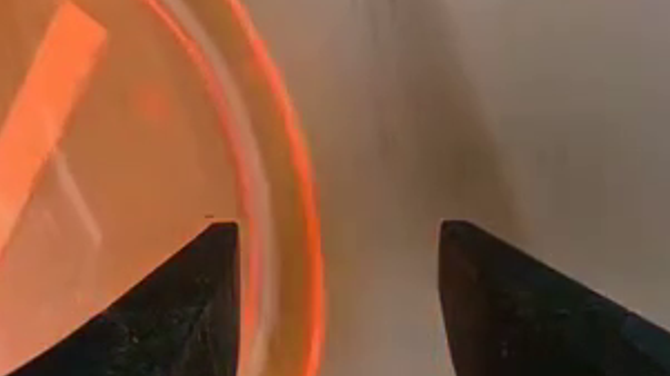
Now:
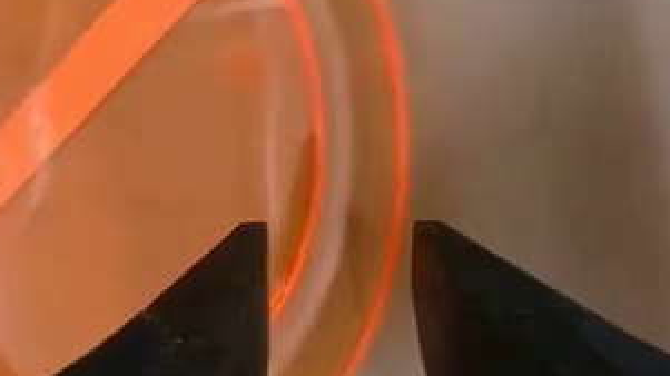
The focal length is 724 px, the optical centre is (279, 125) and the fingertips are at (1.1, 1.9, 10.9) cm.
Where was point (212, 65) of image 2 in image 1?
[128, 110]
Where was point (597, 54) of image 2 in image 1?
[425, 63]
